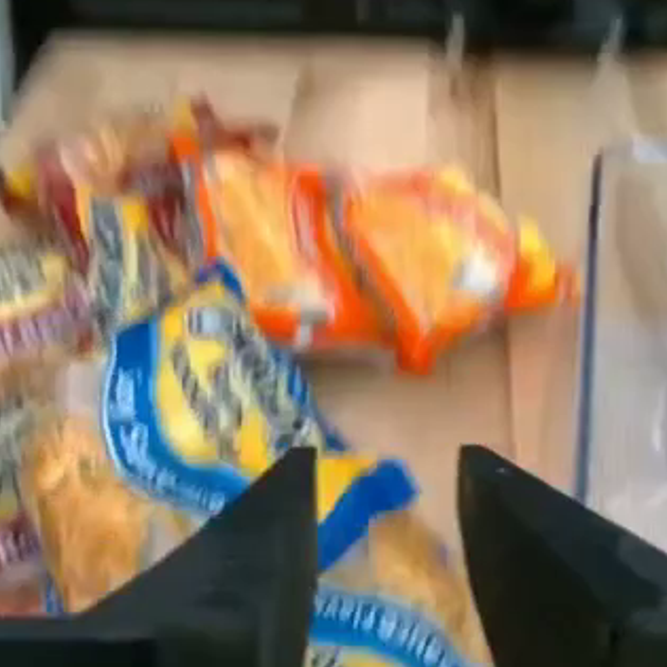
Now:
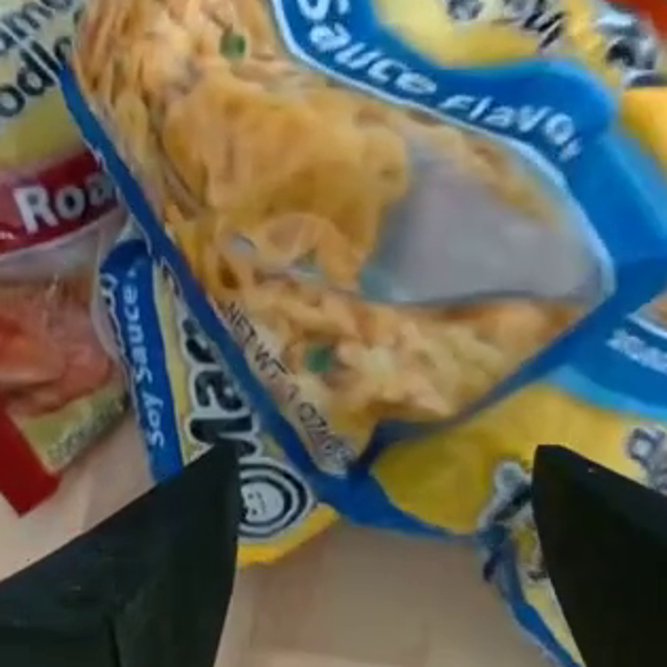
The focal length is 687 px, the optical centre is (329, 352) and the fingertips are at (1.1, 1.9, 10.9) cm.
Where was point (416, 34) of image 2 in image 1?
[178, 444]
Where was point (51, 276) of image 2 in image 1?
[15, 585]
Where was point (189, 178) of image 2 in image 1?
[55, 540]
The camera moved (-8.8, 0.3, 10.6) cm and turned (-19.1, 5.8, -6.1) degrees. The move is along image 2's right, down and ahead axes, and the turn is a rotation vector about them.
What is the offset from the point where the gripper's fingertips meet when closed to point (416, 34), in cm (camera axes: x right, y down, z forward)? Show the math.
Match in image 1: (178, 444)
Lens distortion: small
Corrected for the turn = (178, 444) rotated by (19.1, -5.8, 6.1) degrees = (103, 191)
Shift in x = 103 - 416 = -313 px
Pixels from centre = 103 - 329 = -226 px
Depth = (focal length · move right - pixels from centre · move ahead) / shift = (687 · (-8.8) - (-226) · 10.6) / (-313) = (-6045.6 - (-2395.6)) / (-313) = -3650 / (-313) = 11.7 cm
Right of the camera = (x - centre x) · depth / focal length = (416 - 329) · 11.7 / 687 = 1.5 cm
Down from the camera = (y - centre y) · depth / focal length = (34 - 352) · 11.7 / 687 = -5.4 cm
Offset = (right, down, depth) - fingertips = (1.5, -5.4, 11.7) - (1.1, 1.9, 10.9) = (0.4, -7.3, 0.8) cm
If I closed now, would that point be between the fingertips? no
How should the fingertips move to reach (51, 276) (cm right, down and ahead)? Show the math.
Match in image 1: (15, 585)
Lens distortion: small
Corrected for the turn = (15, 585) rotated by (19.1, -5.8, 6.1) degrees = (-68, 316)
Shift in x = -68 - 51 = -119 px
Pixels from centre = -68 - 329 = -397 px
Depth = (focal length · move right - pixels from centre · move ahead) / shift = (687 · (-8.8) - (-397) · 10.6) / (-119) = (-6045.6 - (-4208.2)) / (-119) = -1837.4 / (-119) = 15.4 cm
Right of the camera = (x - centre x) · depth / focal length = (51 - 329) · 15.4 / 687 = -6.2 cm
Down from the camera = (y - centre y) · depth / focal length = (276 - 352) · 15.4 / 687 = -1.7 cm
Offset = (right, down, depth) - fingertips = (-6.2, -1.7, 15.4) - (1.1, 1.9, 10.9) = (-7.3, -3.6, 4.5) cm
If I closed now, would that point be between the fingertips? no
